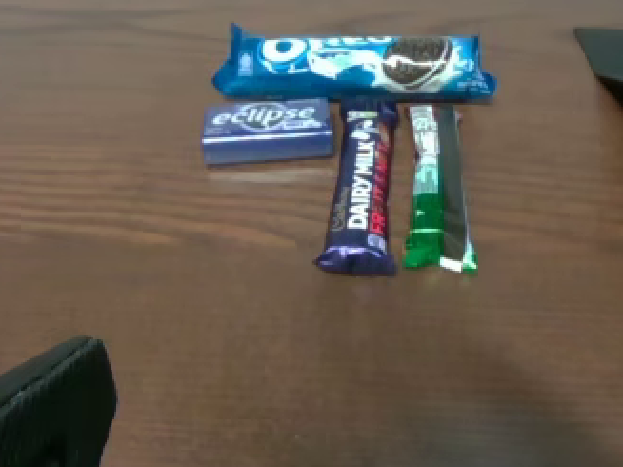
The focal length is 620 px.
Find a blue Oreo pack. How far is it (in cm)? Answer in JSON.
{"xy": [393, 67], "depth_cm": 40.9}
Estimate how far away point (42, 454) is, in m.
0.08
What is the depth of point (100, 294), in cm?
30.4
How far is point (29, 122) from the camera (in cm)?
41.4
